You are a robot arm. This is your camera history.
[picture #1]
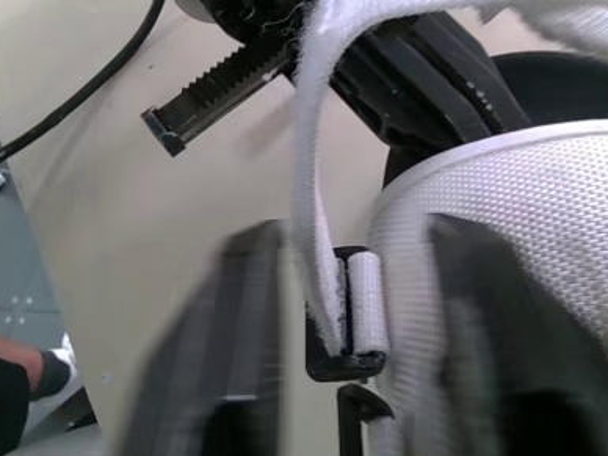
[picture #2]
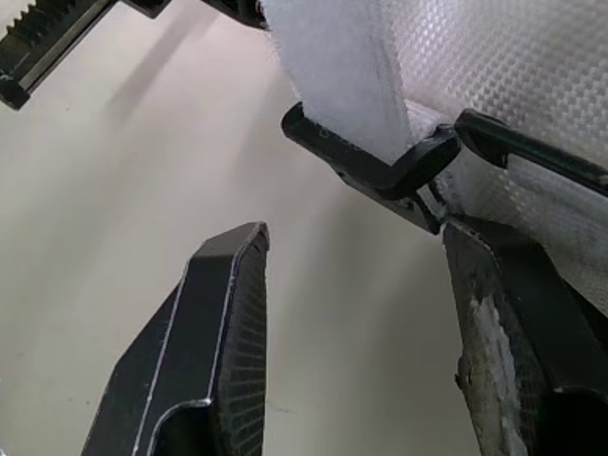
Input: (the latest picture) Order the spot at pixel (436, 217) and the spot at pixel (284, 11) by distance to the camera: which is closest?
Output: the spot at pixel (284, 11)
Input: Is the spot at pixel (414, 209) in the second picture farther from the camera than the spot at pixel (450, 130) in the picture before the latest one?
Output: no
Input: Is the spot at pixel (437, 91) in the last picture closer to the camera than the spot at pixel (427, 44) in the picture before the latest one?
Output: yes
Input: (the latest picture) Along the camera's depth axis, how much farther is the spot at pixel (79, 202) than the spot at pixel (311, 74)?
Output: 3.6 inches
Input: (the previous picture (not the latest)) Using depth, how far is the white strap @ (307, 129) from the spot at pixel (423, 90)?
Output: 1.8 inches
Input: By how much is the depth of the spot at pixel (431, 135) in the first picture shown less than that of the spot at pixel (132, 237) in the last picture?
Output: 1.5 inches
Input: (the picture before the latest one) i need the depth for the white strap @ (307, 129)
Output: 3.5 inches
